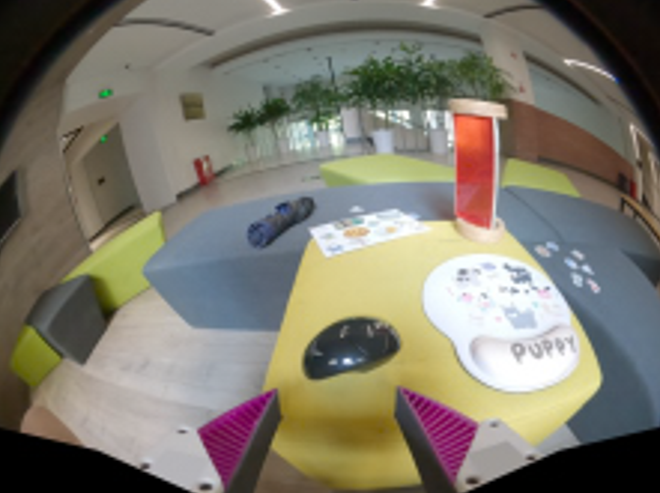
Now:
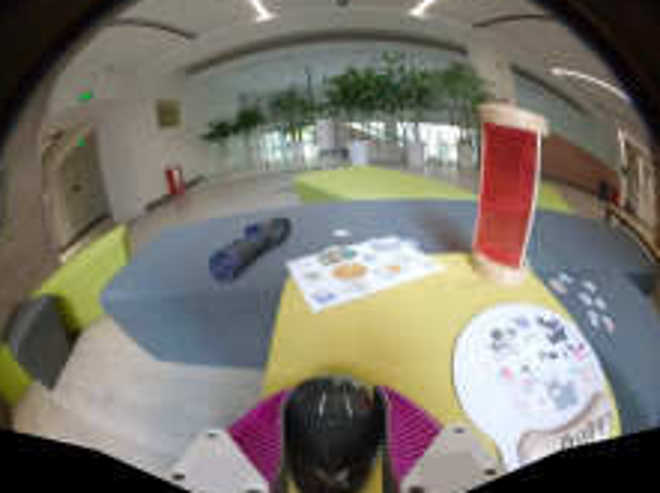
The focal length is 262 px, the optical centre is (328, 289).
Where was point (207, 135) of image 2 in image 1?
[234, 127]
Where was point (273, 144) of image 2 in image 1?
[300, 134]
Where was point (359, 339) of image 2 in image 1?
[357, 273]
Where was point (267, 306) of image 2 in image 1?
[294, 267]
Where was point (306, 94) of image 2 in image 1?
[329, 84]
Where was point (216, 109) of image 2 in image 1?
[241, 100]
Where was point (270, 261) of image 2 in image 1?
[296, 231]
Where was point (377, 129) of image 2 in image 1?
[401, 118]
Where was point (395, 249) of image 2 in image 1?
[394, 217]
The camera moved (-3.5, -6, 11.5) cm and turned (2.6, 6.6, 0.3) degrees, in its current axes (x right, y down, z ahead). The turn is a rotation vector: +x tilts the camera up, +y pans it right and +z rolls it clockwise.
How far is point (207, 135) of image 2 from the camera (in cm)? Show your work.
Match in image 1: (234, 127)
Lens distortion: too large to triangulate
Estimated depth ≈ 499.6 cm
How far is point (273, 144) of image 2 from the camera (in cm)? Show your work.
Match in image 1: (300, 134)
Lens distortion: too large to triangulate
Estimated depth ≈ 529.4 cm
